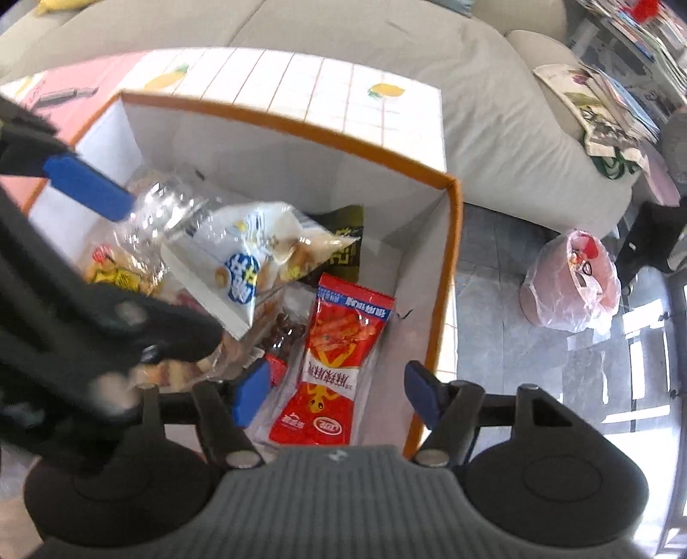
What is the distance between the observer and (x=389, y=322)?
0.258m

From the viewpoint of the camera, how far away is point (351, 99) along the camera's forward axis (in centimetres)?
37.7

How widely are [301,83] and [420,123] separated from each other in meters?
0.172

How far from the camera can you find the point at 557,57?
599 mm

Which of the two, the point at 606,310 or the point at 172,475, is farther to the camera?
the point at 606,310

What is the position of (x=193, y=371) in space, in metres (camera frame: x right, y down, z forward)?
(-0.095, 0.053, 0.192)

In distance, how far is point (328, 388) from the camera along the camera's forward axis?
225mm

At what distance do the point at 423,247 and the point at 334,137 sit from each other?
105 millimetres

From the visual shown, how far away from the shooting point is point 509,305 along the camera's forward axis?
777 millimetres

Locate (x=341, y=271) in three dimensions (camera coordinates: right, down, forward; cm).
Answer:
(0.3, -1.4, 26.1)

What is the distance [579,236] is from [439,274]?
69.8 centimetres

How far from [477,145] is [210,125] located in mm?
518

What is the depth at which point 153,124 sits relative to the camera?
21.6 cm

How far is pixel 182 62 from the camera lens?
14.24 inches

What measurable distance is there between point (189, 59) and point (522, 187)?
691 millimetres

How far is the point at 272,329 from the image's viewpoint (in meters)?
0.234

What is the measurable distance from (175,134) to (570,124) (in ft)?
2.532

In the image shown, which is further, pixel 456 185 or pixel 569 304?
pixel 569 304

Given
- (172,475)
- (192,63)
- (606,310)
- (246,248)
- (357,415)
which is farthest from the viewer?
(606,310)

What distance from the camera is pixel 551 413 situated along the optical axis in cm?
6.9

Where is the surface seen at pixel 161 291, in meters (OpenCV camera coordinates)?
(-0.138, 0.001, 0.226)

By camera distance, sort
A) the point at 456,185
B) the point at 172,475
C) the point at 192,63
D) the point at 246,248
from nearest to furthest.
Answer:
the point at 172,475
the point at 246,248
the point at 456,185
the point at 192,63

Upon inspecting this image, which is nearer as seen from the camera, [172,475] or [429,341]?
[172,475]
